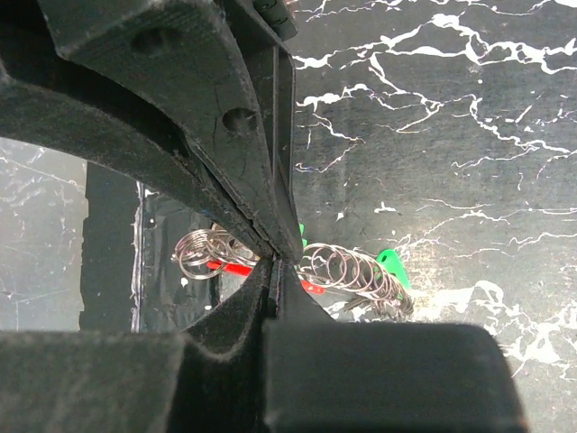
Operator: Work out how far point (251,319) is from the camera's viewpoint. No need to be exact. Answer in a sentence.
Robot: The range from the camera to point (251,319) is 9 cm.
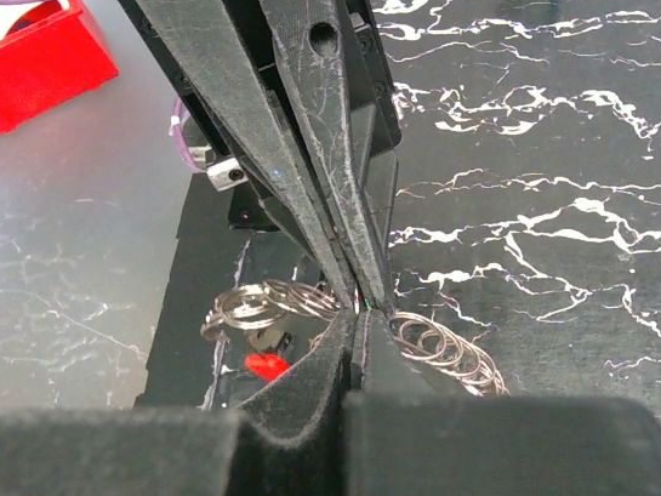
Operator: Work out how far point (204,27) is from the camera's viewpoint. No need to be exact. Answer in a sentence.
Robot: The range from the camera to point (204,27) is 15 cm.
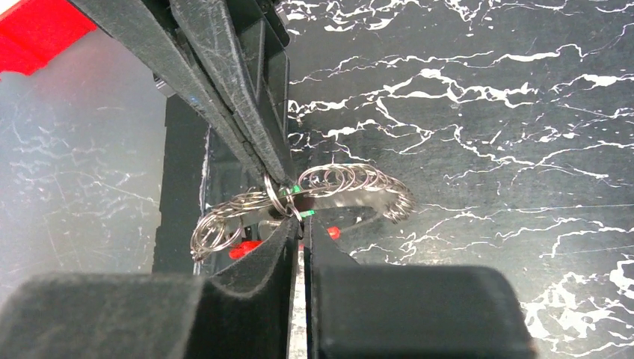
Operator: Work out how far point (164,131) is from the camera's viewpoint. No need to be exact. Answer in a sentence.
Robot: The range from the camera to point (164,131) is 40 cm.
